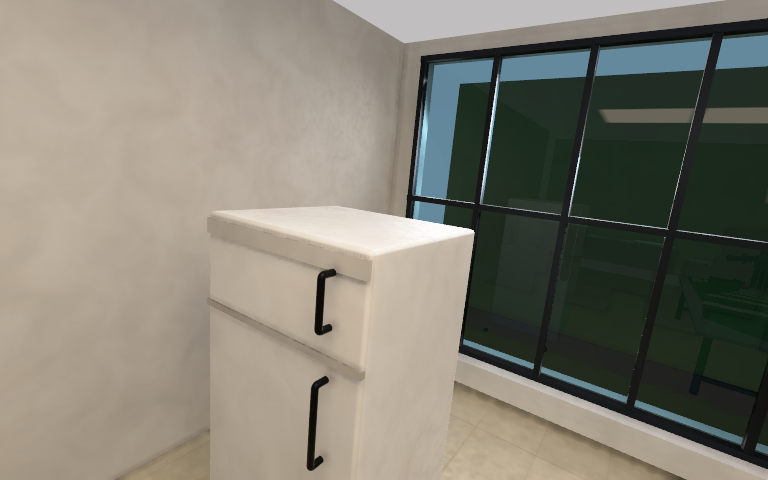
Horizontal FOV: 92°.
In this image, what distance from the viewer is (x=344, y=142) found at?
142.26 inches

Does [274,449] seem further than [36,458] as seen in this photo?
No

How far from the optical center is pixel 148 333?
2439 millimetres

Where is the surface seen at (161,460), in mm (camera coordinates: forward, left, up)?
(2615, 1558, -1544)

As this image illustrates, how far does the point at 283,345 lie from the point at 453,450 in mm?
2148

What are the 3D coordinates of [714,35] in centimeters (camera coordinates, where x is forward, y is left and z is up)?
(257.1, -227.6, 140.8)

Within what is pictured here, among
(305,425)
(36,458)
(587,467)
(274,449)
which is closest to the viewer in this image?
(305,425)

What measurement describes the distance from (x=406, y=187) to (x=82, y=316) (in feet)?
10.146

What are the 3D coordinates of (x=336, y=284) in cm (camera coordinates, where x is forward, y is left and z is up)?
(129.0, 16.4, -15.4)

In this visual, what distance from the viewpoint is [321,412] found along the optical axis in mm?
1404

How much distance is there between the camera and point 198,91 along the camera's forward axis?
2418mm

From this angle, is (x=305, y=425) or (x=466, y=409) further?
(x=466, y=409)

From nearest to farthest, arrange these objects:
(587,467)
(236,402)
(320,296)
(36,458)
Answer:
(320,296) < (236,402) < (36,458) < (587,467)

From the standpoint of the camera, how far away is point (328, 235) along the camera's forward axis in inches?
54.26

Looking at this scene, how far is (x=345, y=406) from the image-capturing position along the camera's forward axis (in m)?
1.327

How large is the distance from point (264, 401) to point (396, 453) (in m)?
0.608

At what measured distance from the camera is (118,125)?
2.099 metres

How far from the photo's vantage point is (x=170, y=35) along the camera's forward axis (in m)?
2.228

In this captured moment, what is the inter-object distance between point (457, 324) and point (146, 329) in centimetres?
199.1

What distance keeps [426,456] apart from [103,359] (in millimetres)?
1977

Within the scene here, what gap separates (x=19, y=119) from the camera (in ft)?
5.820

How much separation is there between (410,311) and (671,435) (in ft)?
9.417

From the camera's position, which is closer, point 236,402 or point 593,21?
point 236,402
